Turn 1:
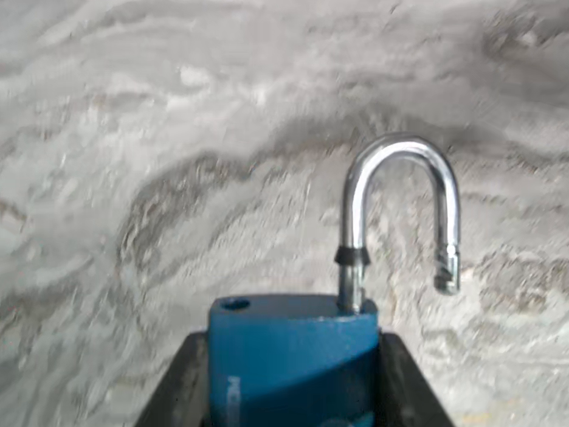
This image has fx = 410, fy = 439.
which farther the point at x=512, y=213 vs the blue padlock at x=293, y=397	the point at x=512, y=213
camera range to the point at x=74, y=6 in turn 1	42.1 cm
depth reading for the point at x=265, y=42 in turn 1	40.4 cm
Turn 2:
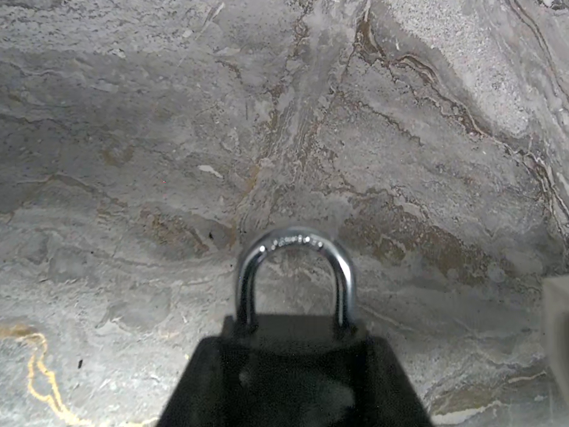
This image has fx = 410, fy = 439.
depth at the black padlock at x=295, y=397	9.1 cm
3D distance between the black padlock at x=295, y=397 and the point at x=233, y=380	1.3 cm
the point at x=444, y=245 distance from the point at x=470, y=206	3.6 cm
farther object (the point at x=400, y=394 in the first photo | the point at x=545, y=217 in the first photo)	the point at x=545, y=217 in the first photo
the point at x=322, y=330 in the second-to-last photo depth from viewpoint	9.1 cm
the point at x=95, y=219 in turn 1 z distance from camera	33.5 cm
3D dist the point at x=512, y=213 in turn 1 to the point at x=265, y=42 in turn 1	27.6 cm
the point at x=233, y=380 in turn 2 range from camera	9.2 cm
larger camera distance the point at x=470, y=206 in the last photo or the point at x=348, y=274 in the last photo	the point at x=470, y=206 in the last photo
